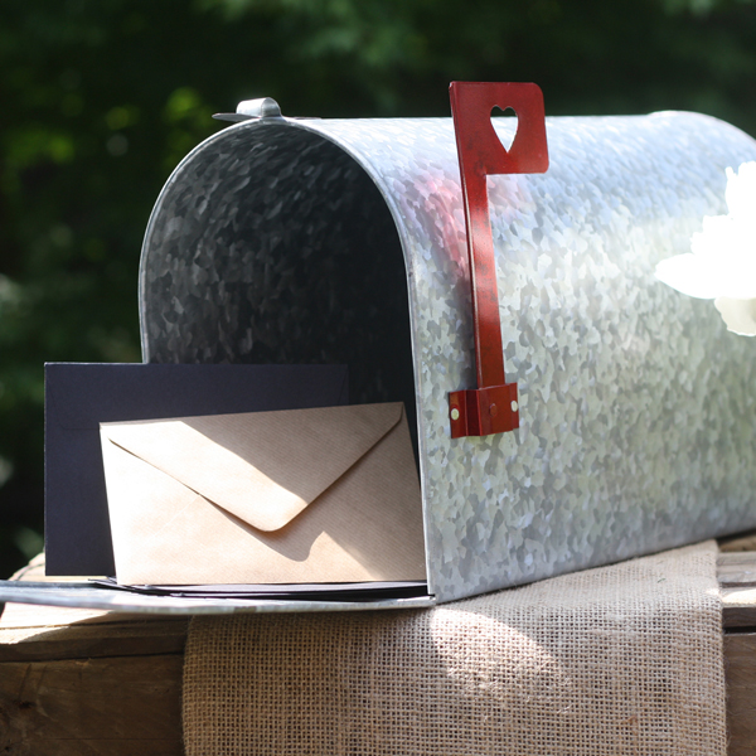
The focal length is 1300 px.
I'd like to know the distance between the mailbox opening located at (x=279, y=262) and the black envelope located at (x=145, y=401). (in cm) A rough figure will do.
16 cm
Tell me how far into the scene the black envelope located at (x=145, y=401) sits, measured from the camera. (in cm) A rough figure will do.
84 cm
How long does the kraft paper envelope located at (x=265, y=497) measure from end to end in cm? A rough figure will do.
19 cm
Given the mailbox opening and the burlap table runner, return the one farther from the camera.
the mailbox opening
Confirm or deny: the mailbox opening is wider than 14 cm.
yes
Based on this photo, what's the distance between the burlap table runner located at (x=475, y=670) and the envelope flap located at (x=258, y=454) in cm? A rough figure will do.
20 cm
